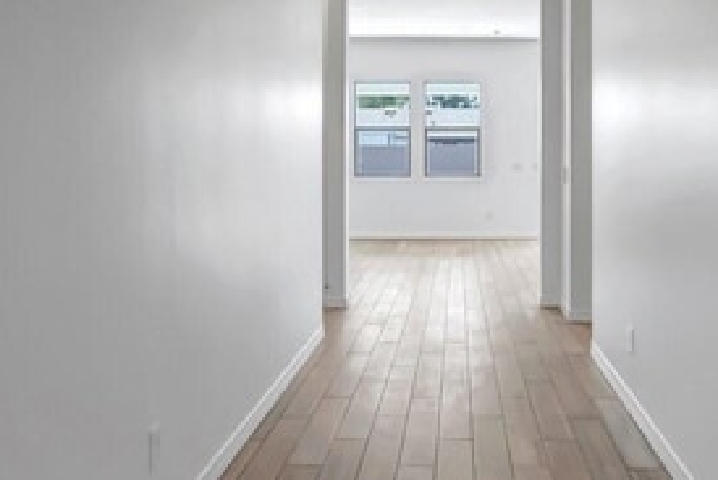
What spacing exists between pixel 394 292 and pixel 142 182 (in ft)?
15.6

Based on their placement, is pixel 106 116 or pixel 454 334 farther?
pixel 454 334

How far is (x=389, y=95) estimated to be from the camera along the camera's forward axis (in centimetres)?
1068

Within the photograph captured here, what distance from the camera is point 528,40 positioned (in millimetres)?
10279

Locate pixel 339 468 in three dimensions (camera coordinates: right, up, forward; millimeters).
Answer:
(-53, -818, 3070)

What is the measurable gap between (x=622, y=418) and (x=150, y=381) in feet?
6.94

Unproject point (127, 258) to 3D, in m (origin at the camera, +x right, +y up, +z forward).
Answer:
(-0.58, -0.04, 2.15)

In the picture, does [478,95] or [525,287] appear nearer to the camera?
[525,287]

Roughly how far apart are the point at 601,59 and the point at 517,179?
6.62m

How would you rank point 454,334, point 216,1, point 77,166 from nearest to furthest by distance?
point 77,166 → point 216,1 → point 454,334

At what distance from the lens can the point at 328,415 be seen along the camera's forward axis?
12.0 feet

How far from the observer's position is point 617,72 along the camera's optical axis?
3722 mm

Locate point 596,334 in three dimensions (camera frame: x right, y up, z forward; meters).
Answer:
(1.35, -0.52, 4.50)

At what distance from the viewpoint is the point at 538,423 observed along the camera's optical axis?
3.47 meters

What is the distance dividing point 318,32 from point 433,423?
8.16 ft

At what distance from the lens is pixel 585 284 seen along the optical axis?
550cm

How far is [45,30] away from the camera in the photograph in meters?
1.71

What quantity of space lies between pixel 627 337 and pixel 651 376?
48 cm

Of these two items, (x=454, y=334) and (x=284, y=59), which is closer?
(x=284, y=59)

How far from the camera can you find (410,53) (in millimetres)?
10577

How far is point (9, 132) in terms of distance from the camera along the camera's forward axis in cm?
160

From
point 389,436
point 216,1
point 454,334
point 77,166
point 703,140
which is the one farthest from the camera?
point 454,334

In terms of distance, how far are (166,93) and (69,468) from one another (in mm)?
1034
